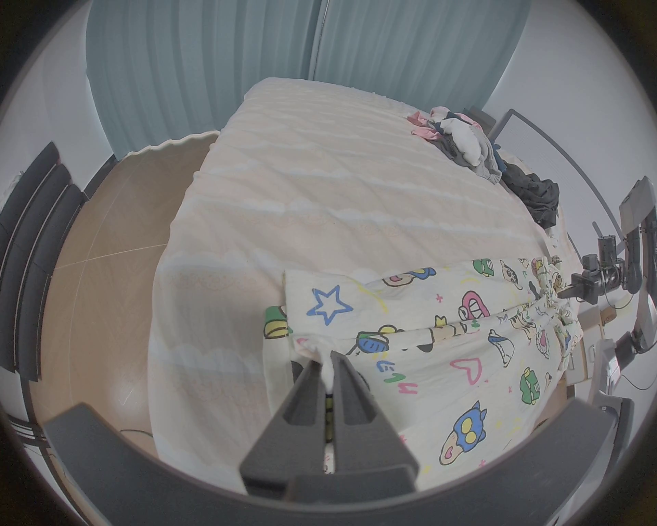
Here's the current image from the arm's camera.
From the camera, how far is point (286, 265)? Measure in mm. No need to be exact.
Answer: Around 141 mm.
please estimate depth for point (409, 123)
Measure in mm. No need to be exact.
Answer: Around 509 mm.
Depth check: is point (463, 147) in front of point (369, 314) from the camera's point of view?
Answer: No.
